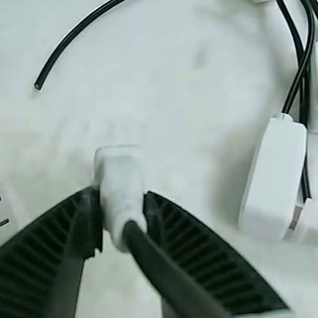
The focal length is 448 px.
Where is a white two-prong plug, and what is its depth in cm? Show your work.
Position in the image: (115, 166)
Endpoints: (100, 202), (143, 195)
Apparent size = √((143 − 100)² + (202 − 195)²) = 44 px
Actual size ≈ 1.3 cm
Distance = focal length × actual size / apparent size = 448 × 1.3 / 44 = 13.2 cm
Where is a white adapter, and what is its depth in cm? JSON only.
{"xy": [274, 175], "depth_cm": 19.8}
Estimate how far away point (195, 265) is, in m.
0.098
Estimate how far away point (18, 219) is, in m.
0.237
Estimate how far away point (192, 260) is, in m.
0.100
